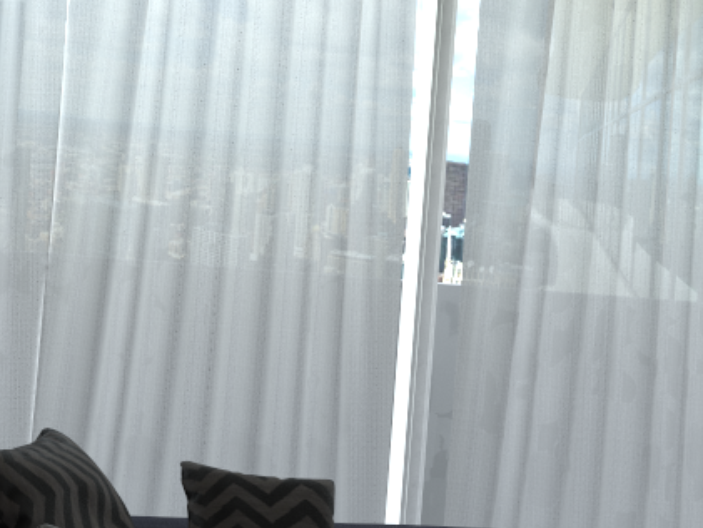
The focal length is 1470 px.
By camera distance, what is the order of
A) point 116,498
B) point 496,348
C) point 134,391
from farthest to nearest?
point 496,348
point 134,391
point 116,498

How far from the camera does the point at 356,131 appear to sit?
182 inches

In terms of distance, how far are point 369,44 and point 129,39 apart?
0.78m

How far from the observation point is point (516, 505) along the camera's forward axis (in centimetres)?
474

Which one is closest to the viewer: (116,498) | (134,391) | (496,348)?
(116,498)

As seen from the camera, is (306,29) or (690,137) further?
(690,137)

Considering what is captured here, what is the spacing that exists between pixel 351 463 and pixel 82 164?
125 cm

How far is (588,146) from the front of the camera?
477 cm

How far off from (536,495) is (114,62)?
1906 millimetres

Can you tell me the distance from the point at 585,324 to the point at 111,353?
1525 millimetres

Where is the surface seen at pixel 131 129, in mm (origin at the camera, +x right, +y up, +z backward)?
(-650, 396, -4304)

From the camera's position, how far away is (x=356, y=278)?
182 inches

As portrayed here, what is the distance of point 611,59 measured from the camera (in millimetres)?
4855

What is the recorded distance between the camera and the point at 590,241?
15.6 ft

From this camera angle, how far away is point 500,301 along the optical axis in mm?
4706

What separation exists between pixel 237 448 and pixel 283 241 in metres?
0.64

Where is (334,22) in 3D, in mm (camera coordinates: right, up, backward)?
(-51, 753, -4579)

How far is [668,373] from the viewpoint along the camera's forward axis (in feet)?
16.2

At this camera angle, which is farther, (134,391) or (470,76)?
(470,76)

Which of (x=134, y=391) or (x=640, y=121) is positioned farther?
(x=640, y=121)

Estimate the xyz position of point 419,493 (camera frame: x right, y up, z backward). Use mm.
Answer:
(212, -725, -4785)

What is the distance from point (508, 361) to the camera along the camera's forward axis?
4.67 metres

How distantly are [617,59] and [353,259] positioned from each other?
1.10m
